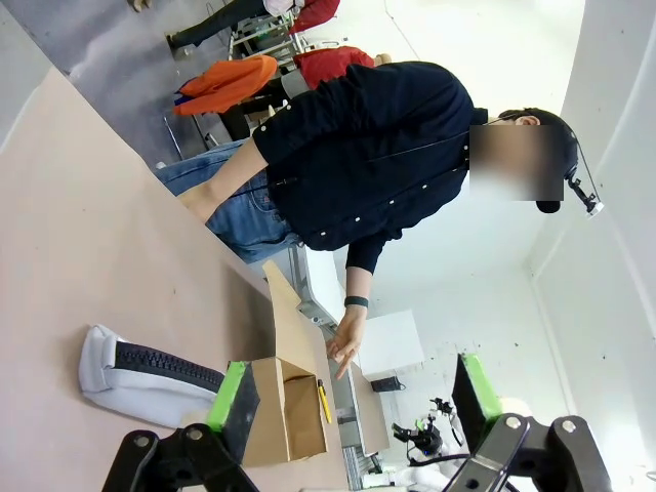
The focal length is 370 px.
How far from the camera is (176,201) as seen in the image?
586mm

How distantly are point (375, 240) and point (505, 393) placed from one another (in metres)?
2.862

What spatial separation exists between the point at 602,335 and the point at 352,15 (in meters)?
3.096

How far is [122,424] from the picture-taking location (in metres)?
0.331

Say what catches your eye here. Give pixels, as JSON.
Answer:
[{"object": "box", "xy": [289, 405]}]

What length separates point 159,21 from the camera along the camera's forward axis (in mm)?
1997

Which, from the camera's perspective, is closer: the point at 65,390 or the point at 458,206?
the point at 65,390

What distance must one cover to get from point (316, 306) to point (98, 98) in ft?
4.435

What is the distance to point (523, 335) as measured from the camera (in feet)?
10.439

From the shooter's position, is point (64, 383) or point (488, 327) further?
point (488, 327)

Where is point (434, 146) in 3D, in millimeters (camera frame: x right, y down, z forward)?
(218, -218, 727)

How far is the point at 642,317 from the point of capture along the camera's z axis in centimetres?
167.0

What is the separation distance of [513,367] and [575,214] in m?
1.591

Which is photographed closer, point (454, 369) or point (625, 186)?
point (625, 186)

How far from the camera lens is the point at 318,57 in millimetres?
2185

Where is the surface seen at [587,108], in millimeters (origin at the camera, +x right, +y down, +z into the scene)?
(1547, -856, 1716)

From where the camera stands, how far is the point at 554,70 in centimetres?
258.7

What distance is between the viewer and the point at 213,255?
0.677m
